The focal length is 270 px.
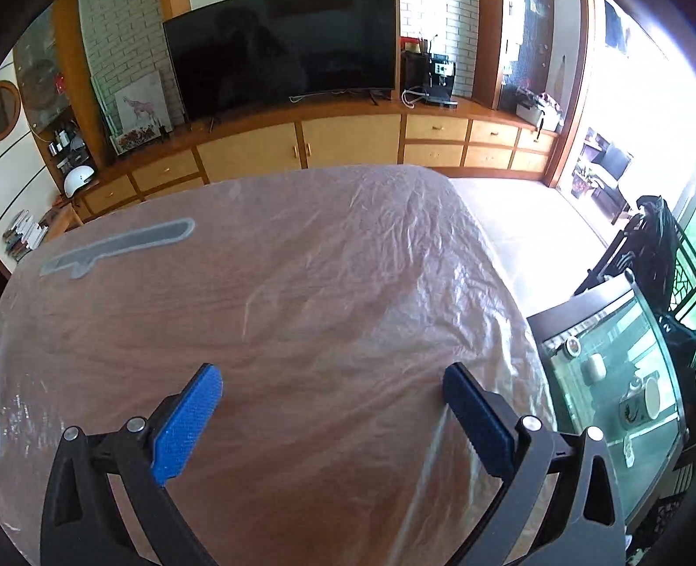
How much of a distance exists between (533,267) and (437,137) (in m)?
0.942

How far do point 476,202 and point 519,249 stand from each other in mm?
427

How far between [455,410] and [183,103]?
1.753m

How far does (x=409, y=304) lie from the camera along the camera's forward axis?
13.5 centimetres

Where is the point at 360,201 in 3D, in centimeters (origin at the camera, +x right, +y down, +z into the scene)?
(0.9, -5.9, 19.0)

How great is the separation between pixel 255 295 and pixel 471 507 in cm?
14.9

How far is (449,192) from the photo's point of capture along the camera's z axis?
0.200 metres

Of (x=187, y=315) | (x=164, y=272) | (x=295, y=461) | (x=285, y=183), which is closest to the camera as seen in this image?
(x=295, y=461)

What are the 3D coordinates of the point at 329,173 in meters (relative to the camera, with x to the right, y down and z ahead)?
(-0.015, -0.092, 0.215)

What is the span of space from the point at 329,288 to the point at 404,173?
5.27 inches

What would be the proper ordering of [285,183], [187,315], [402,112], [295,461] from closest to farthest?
[295,461]
[187,315]
[285,183]
[402,112]

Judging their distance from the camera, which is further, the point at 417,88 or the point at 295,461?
the point at 417,88

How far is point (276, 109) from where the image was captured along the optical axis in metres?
1.291

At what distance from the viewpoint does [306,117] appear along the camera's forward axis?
121.6 centimetres

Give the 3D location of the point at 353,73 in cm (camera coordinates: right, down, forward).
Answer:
(4.8, -119.7, 120.1)

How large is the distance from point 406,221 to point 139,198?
5.892 ft

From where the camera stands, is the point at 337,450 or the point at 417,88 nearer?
the point at 337,450

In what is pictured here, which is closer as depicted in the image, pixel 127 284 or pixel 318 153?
pixel 127 284

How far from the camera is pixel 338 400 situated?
0.107m

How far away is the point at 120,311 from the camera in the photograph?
0.134 metres

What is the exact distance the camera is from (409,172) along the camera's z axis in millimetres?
218

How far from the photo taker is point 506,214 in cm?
144.0

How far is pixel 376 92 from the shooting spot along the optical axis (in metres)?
1.361
